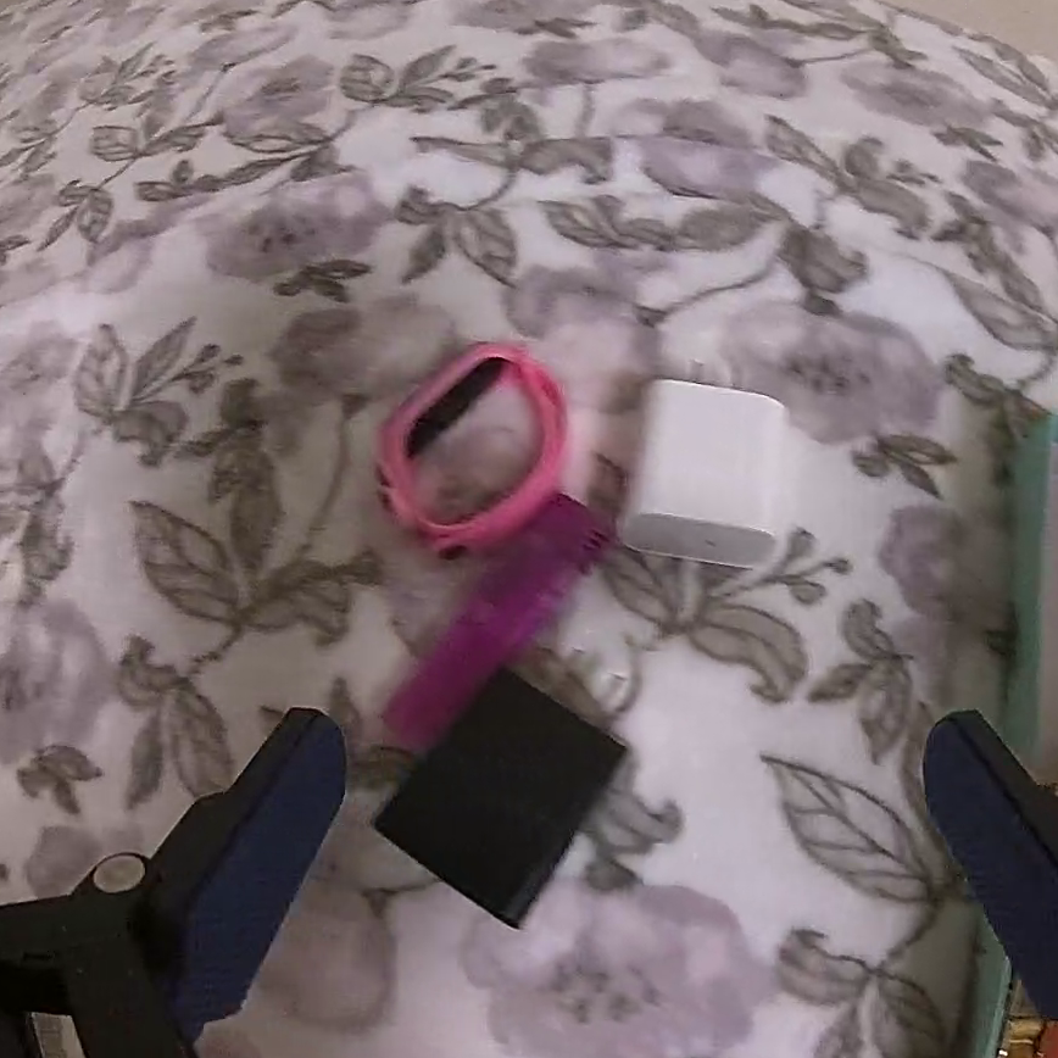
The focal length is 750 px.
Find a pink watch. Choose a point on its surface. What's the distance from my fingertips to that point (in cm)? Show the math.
Where the fingertips would meet: at (628, 707), depth ≈ 13.1 cm
Pink watch: at (480, 369), depth ≈ 21.9 cm
Ahead = object depth - fingertip depth = 21.9 - 13.1 = 8.8 cm
Right of the fingertips ≈ -4.5 cm
Down from the fingertips ≈ -7.7 cm
Total distance = sqrt(ahead^2 + right^2 + down^2) = sqrt(8.8^2 + (-4.5)^2 + (-7.7)^2) = 12.5 cm
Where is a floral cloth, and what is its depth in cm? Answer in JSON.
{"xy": [26, 512], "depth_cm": 20.7}
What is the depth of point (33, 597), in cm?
19.5
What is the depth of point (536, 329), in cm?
24.3
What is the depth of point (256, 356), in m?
0.236
